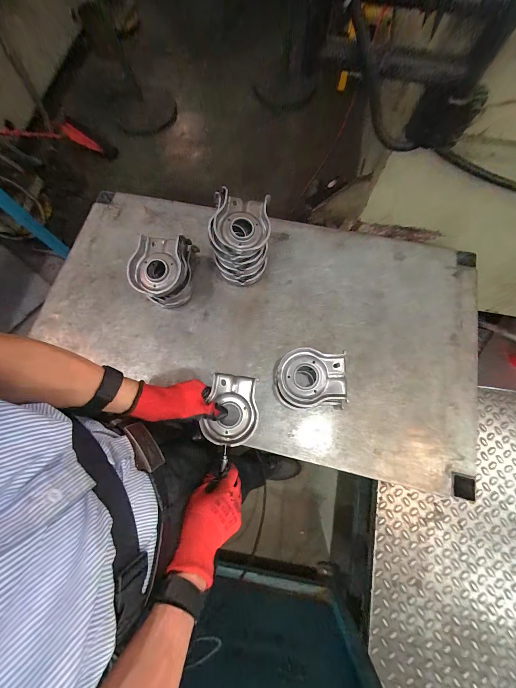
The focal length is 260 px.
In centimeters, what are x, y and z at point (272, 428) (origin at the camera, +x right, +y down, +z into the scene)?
(2.7, 15.6, 46.9)

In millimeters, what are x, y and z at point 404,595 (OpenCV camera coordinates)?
(433, 744, 754)

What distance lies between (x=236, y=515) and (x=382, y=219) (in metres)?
0.677

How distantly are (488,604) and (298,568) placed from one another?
23.38 inches

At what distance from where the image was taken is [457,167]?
1.424ft

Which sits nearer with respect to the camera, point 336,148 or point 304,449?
point 304,449

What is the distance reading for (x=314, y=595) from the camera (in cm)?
88.5

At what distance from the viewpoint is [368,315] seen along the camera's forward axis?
0.532m

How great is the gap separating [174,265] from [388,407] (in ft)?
1.616

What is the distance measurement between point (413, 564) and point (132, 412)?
0.959 meters

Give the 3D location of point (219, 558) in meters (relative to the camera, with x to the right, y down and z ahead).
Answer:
(-0.150, 0.845, 1.006)

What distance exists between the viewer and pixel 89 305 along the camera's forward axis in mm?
563

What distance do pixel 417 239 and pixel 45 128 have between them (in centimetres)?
234.2

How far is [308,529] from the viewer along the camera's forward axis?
1062 millimetres

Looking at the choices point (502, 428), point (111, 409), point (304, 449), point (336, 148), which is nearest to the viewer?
point (111, 409)

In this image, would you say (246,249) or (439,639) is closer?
(246,249)

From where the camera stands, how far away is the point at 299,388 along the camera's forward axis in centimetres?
47.0

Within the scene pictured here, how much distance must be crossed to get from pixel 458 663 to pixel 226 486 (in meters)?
0.945

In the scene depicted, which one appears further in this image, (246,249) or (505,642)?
(505,642)

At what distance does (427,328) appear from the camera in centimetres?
50.8

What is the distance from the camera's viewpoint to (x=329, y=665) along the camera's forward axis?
0.621 metres

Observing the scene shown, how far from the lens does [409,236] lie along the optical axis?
2.046ft

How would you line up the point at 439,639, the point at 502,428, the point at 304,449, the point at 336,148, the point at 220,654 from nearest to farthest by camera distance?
the point at 304,449
the point at 220,654
the point at 439,639
the point at 502,428
the point at 336,148
